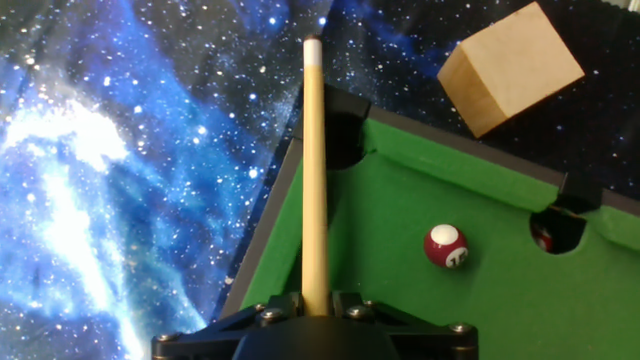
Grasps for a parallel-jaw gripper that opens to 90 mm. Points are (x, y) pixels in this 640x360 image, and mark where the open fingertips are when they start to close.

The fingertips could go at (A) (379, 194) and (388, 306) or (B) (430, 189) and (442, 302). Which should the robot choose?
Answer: B

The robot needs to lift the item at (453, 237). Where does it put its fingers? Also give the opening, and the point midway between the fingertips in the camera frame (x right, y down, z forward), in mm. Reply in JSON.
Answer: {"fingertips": [[433, 282], [449, 207]], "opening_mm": 45, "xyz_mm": [70, 41, 269]}

